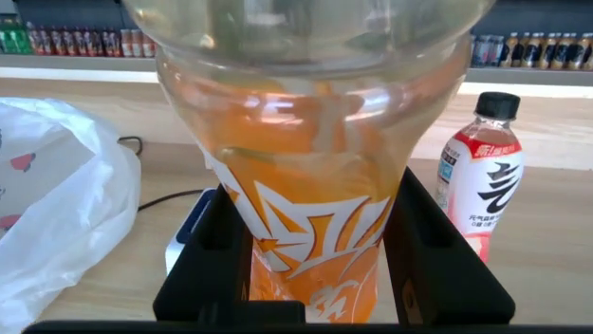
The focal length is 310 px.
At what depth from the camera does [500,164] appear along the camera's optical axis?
0.868 ft

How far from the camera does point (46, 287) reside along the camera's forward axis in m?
0.222

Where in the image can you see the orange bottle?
(313, 186)

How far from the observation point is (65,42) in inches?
79.17

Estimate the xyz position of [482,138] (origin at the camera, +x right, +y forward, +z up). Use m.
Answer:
(0.164, 0.273, 0.025)

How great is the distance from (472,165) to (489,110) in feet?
0.161

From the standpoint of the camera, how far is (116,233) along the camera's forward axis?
0.278 m

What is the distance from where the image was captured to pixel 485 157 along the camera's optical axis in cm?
26.7

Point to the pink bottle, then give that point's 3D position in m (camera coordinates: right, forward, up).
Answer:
(484, 181), at (0.164, 0.271, -0.013)

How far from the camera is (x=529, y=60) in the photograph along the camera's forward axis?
5.924 ft

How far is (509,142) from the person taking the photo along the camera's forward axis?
26.6cm

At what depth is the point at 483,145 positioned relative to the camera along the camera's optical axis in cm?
27.0

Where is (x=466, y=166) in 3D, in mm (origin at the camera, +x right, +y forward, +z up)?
(151, 276, 0)
